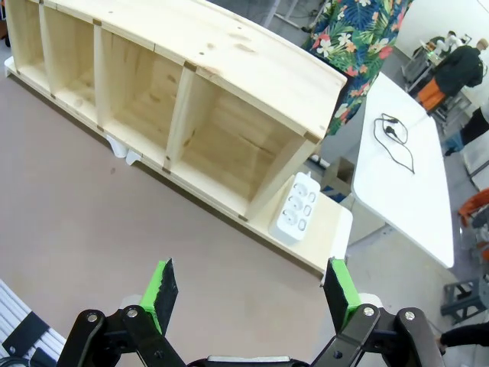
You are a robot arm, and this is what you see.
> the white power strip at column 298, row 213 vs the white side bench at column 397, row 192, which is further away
white side bench
